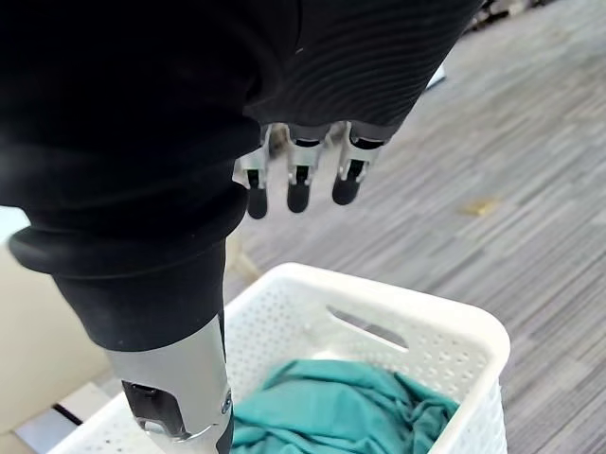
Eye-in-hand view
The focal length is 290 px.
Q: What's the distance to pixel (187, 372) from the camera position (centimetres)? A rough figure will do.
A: Approx. 9cm.
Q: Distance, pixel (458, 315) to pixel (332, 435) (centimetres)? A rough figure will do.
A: Approx. 18cm.
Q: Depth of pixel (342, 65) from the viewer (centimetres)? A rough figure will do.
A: Approx. 7cm.
